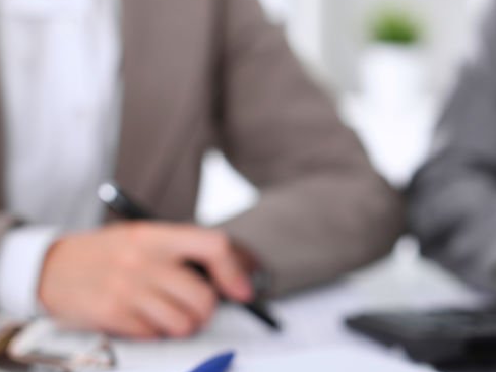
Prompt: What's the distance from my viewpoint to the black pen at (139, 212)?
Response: Approximately 86.2 centimetres

